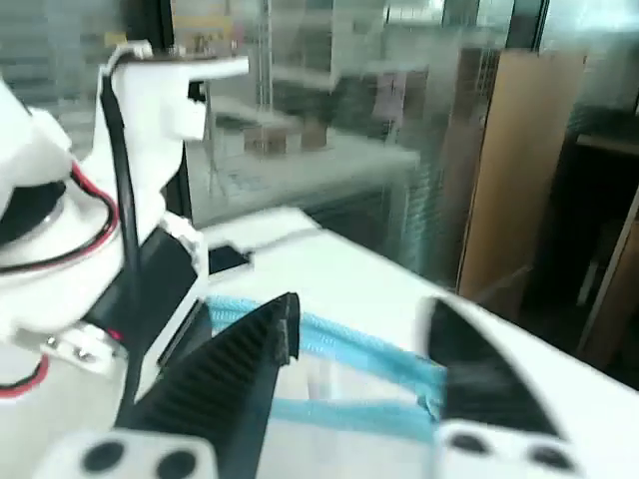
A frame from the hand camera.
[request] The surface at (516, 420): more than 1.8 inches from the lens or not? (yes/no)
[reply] yes
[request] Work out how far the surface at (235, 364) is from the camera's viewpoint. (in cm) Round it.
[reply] ~10 centimetres
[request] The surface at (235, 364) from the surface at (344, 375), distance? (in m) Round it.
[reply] ~0.32 metres
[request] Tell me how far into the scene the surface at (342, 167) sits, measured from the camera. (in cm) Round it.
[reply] ~96 centimetres
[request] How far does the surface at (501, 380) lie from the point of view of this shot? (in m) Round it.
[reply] ~0.09 metres
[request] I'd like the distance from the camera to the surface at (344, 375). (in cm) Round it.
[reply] ~41 centimetres
